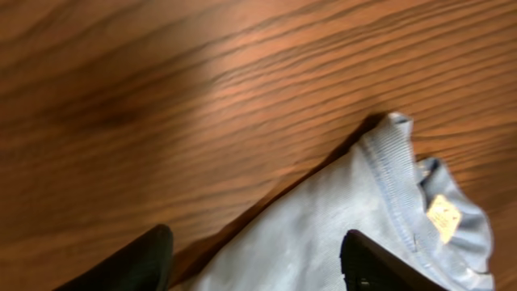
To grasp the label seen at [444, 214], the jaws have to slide right.
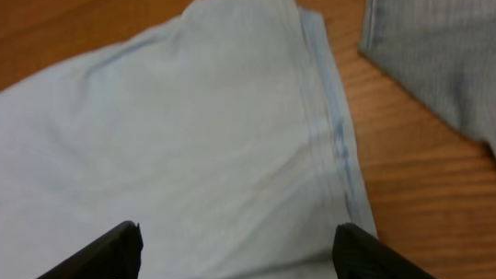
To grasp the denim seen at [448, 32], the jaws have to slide right.
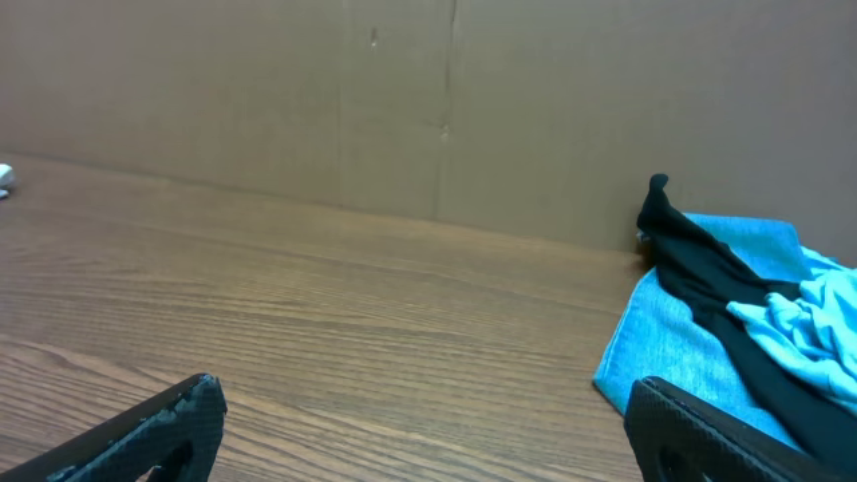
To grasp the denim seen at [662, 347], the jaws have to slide right.
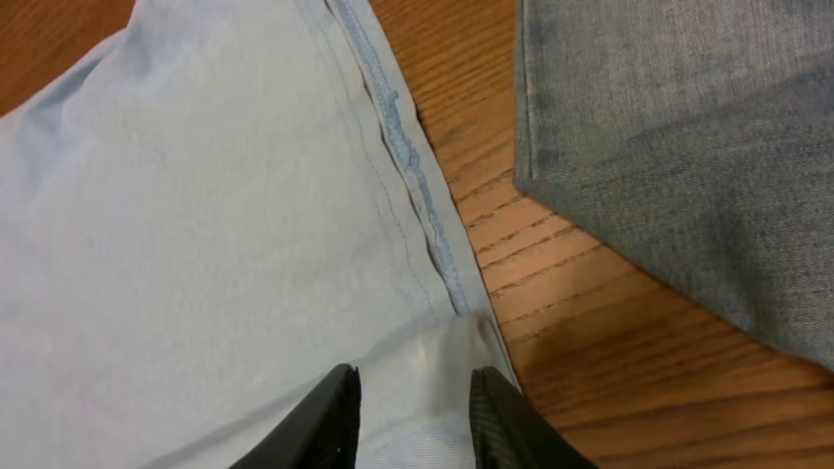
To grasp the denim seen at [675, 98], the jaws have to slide right.
